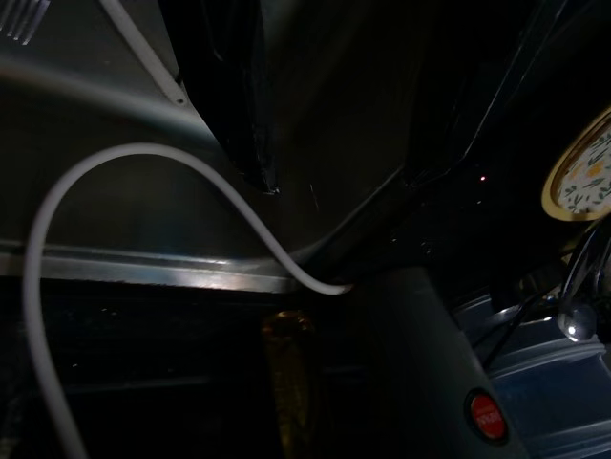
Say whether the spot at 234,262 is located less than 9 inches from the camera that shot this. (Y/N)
N
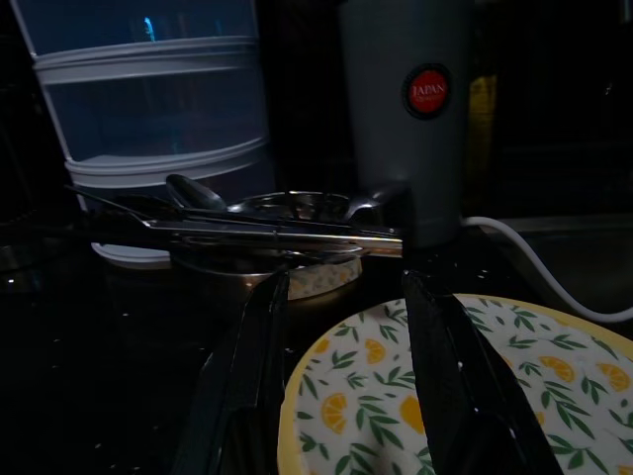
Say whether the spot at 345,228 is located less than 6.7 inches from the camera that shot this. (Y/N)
N
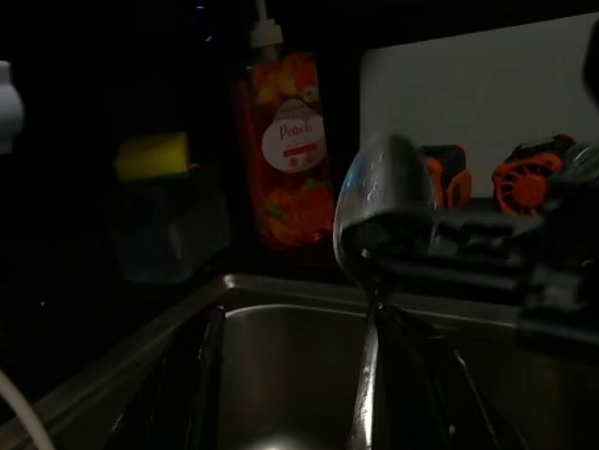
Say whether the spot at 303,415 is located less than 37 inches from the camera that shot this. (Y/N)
Y
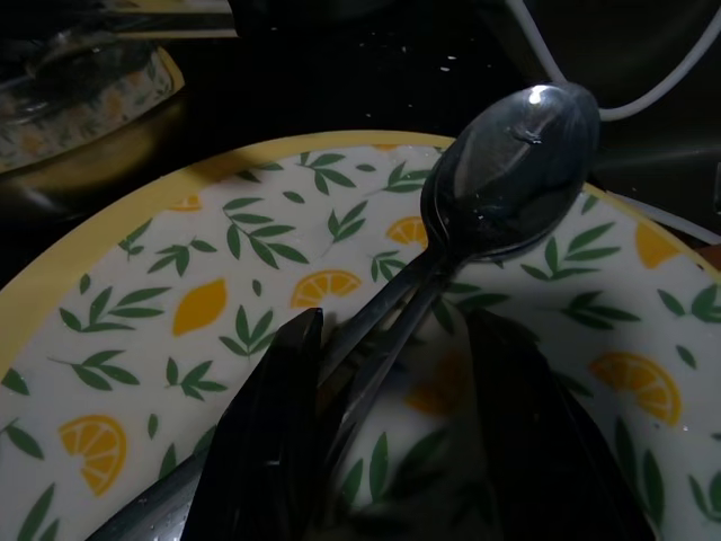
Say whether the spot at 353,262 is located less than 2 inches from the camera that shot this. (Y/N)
N
